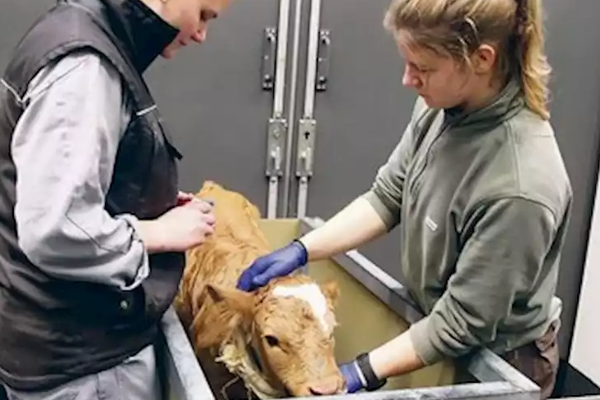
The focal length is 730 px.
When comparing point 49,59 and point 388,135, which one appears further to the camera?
point 388,135

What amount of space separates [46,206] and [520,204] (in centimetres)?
76

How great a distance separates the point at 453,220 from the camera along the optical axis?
1.34 meters

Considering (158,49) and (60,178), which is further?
(158,49)

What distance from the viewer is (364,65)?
2.80m

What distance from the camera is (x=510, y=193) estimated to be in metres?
1.23

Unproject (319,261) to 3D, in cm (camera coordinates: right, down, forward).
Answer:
(5, 17, 197)

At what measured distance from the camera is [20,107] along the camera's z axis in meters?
1.15

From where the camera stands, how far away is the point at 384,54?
281 cm

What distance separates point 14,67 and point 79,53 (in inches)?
5.4

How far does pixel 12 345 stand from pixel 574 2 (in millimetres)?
2607

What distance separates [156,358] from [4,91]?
567mm

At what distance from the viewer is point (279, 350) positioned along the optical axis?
1.35 metres

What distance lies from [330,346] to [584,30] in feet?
7.32

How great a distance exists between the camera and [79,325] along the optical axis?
1.25 m

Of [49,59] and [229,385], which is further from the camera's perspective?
[229,385]

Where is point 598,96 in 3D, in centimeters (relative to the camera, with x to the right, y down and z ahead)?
(127, -44, 312)

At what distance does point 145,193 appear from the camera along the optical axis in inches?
50.7

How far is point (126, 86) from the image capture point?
1.15 metres

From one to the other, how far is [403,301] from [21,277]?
0.79 meters

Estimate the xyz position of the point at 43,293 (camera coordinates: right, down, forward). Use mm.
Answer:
(-437, 159, 1225)

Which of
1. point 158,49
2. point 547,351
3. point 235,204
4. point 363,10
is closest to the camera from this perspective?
point 158,49

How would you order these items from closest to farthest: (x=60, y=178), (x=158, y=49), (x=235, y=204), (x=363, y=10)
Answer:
(x=60, y=178)
(x=158, y=49)
(x=235, y=204)
(x=363, y=10)
